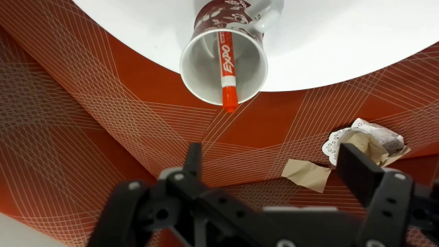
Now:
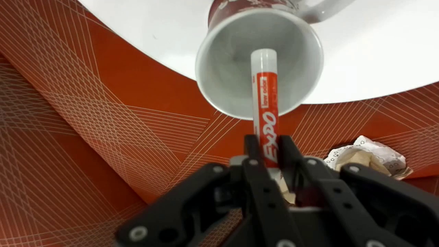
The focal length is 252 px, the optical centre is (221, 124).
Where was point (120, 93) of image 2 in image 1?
[137, 91]
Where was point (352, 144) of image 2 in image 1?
[350, 126]
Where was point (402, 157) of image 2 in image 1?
[400, 137]
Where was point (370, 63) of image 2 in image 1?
[326, 55]
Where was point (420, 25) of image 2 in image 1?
[359, 24]
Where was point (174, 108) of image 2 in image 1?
[184, 101]
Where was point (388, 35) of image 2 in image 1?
[335, 33]
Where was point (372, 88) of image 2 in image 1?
[333, 75]
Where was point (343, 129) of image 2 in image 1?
[340, 113]
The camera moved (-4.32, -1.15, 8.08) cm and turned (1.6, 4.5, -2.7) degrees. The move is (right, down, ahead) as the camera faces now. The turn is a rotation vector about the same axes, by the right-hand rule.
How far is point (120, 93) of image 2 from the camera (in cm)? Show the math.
Match in image 1: (137, 91)
Lens distortion: small
With the camera's turn undone = (137, 91) rotated by (-1.6, -4.5, 2.7) degrees = (116, 93)
Disparity in x = 116 - 120 = -4 px, too small to triangulate
Depth by eye: about 67.7 cm
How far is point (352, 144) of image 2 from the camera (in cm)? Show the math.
Match in image 1: (350, 126)
Lens distortion: small
With the camera's turn undone = (350, 126) rotated by (-1.6, -4.5, 2.7) degrees = (326, 138)
Disparity in x = 326 - 352 = -26 px
Pixels from centre = 326 - 221 = 105 px
Depth = (focal length * move right - pixels from centre * move ahead) / disparity = (252 * (-4.32) - 105 * 8.08) / (-26) = (-1088.64 - 848.4) / (-26) = -1937.04 / (-26) = 74.5 cm
